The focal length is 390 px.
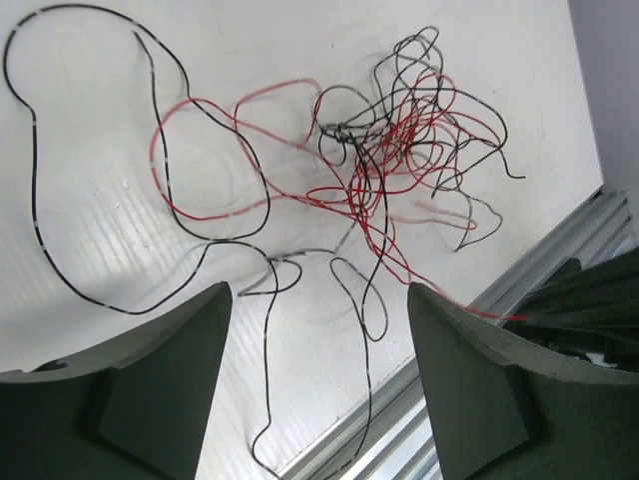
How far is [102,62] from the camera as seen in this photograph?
21.5 centimetres

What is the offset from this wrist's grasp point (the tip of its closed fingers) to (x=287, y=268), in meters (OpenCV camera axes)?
(-0.011, -0.004, 0.122)

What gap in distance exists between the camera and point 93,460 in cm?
6.9

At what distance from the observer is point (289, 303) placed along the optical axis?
10.74 inches

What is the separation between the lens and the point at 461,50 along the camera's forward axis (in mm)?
380

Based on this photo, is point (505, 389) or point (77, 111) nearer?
point (505, 389)

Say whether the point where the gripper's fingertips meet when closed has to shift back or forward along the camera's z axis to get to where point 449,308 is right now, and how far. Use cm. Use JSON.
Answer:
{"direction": "back", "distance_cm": 3.7}

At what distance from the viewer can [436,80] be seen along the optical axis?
1.172 feet

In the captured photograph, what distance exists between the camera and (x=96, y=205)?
21.3cm

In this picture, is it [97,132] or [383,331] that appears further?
[383,331]

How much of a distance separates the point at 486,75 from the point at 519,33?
9.9 cm

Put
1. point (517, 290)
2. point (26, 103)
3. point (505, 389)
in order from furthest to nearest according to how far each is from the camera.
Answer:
point (517, 290)
point (26, 103)
point (505, 389)

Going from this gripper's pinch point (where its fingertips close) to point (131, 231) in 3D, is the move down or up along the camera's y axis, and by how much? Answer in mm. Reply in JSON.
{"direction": "up", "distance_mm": 27}

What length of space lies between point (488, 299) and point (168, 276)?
0.318m

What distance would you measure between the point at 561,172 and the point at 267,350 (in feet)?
1.481

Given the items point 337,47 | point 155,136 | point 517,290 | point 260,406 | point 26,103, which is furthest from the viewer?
point 517,290

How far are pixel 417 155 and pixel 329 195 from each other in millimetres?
104

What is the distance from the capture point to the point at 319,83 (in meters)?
0.287

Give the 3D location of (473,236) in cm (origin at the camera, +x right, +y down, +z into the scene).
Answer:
(16.7, -1.3, 38.3)

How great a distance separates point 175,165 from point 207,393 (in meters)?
0.152

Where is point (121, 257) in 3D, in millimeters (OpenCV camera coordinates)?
(-101, 4, 219)

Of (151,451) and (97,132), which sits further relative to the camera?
(97,132)

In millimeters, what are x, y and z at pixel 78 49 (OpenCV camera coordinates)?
(-119, -106, 209)

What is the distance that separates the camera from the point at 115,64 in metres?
0.218

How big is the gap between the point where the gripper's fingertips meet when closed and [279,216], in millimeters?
127

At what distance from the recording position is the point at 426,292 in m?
0.130

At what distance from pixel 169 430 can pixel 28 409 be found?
50mm
